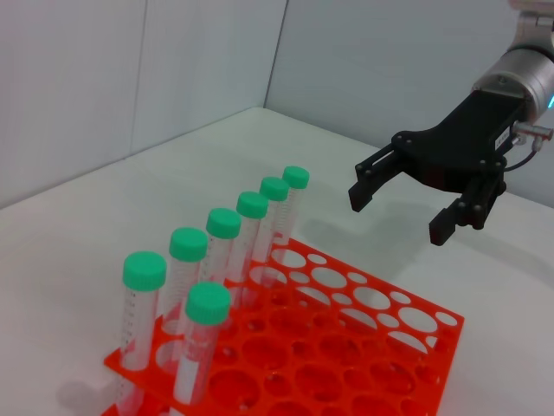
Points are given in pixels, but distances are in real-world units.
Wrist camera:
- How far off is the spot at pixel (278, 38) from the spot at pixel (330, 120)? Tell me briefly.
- Roughly 168 mm in a straight line.
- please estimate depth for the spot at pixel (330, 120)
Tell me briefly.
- About 950 mm from the camera.
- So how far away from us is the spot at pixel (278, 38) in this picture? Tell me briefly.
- Roughly 925 mm from the viewpoint.
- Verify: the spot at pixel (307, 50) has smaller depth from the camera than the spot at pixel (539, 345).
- No.
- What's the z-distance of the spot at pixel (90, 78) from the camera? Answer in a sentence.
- The spot at pixel (90, 78) sits about 529 mm away.
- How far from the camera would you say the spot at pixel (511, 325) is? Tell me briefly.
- Roughly 514 mm from the viewpoint.
